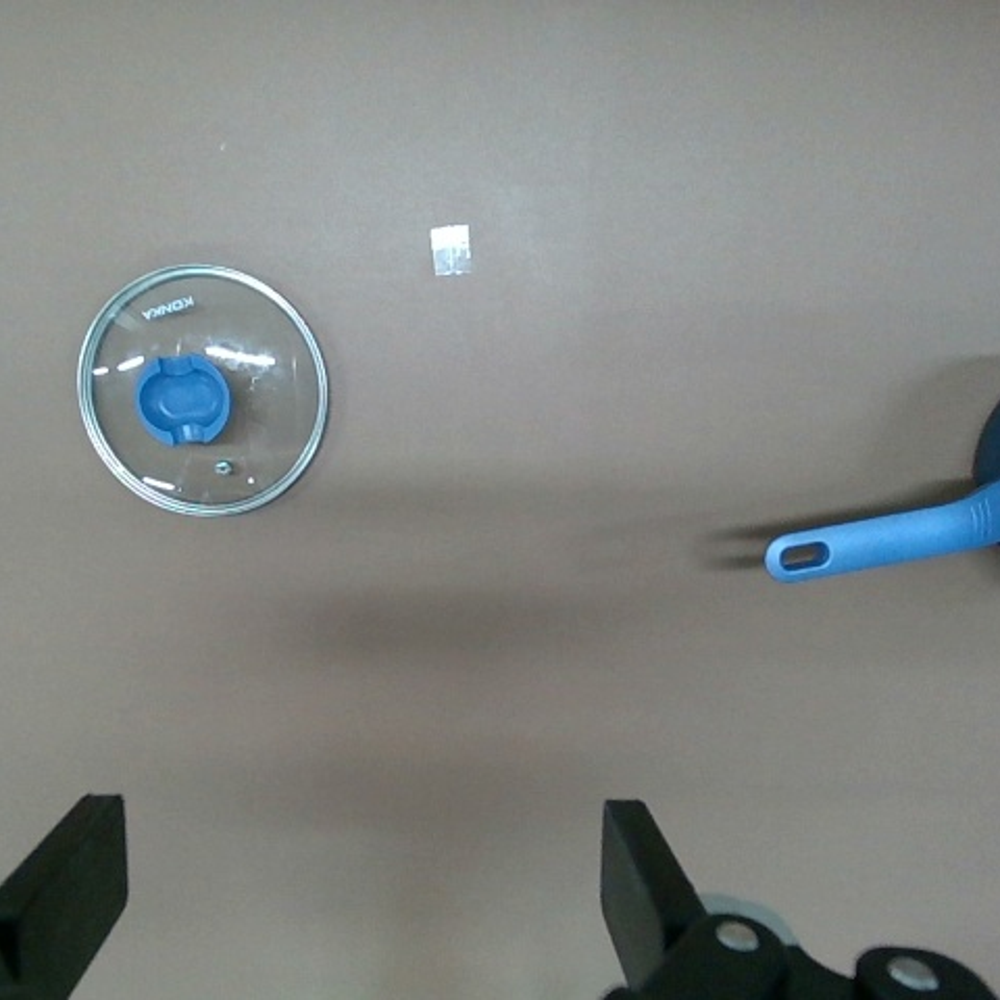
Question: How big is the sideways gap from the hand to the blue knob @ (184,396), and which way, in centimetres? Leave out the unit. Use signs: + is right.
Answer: -13.7

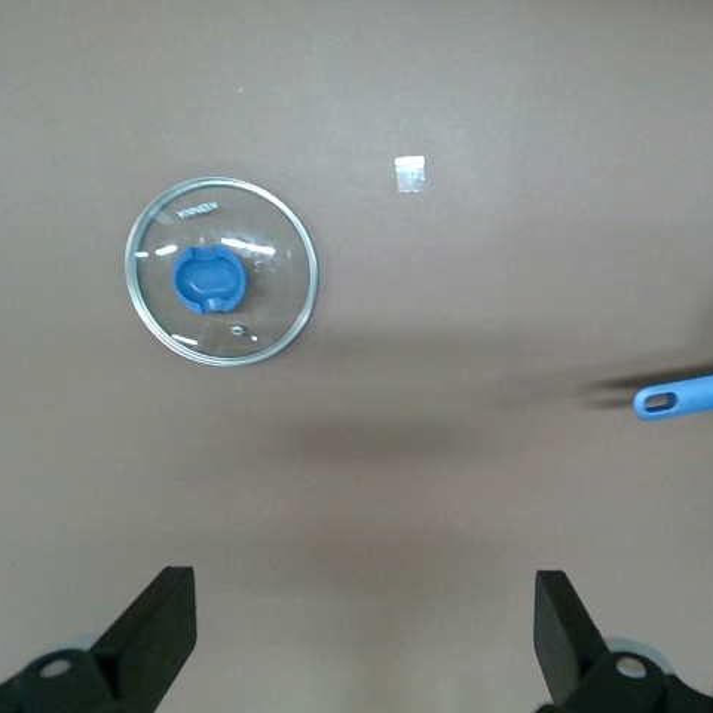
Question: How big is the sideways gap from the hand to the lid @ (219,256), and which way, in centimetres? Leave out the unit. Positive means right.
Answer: -14.3

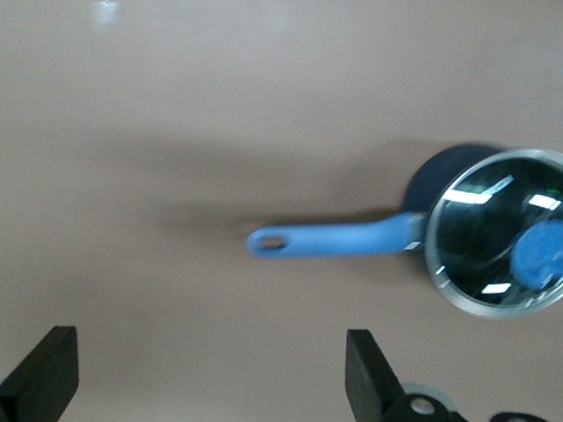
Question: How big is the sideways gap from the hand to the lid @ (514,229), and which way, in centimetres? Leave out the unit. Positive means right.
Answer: +27.5

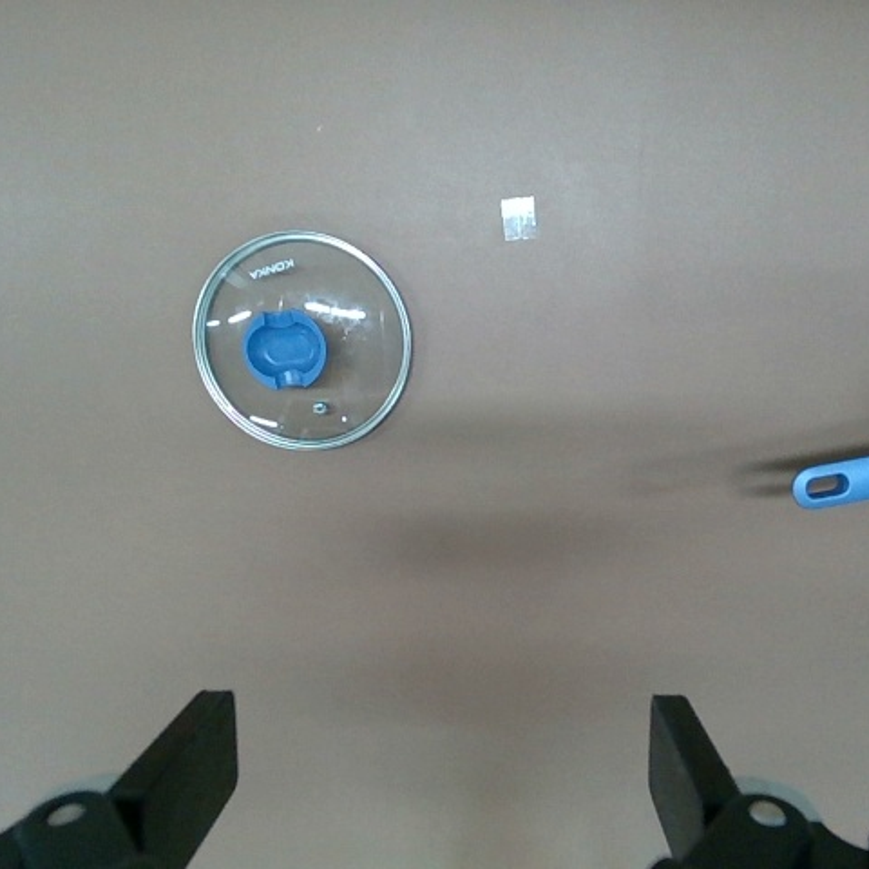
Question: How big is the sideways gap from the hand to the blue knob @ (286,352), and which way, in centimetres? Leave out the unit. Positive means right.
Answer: -13.7

